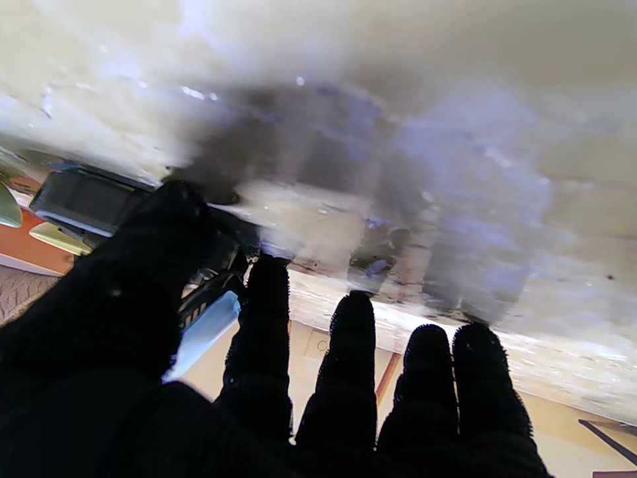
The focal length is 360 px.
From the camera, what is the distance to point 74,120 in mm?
85

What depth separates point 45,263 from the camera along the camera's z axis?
11.70 inches

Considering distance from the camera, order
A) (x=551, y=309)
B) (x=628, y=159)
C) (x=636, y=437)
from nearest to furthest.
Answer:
1. (x=628, y=159)
2. (x=551, y=309)
3. (x=636, y=437)

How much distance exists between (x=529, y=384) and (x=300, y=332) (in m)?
0.30

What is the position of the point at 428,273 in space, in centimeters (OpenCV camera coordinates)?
(3.3, 1.0, 10.6)

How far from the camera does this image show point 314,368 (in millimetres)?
511

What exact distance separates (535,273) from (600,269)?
13 mm

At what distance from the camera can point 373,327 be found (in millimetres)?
136

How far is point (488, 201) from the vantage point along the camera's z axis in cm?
6.0

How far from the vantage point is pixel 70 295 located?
0.205 feet

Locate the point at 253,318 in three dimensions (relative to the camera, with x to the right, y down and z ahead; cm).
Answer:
(-2.4, 2.9, 13.1)

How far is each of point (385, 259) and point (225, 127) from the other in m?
0.06

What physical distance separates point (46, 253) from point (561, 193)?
0.36 metres

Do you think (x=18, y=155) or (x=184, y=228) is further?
(x=18, y=155)

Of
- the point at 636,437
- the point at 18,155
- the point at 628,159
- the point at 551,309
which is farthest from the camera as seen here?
the point at 636,437

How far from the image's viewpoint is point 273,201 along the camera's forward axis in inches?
3.65

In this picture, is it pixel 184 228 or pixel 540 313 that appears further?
pixel 540 313

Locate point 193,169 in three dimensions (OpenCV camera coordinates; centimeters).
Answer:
(-3.0, -1.7, 8.9)

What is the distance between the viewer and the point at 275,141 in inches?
2.54

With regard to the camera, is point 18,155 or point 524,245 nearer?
point 524,245

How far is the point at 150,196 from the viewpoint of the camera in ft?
0.29

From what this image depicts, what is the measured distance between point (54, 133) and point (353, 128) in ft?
0.29
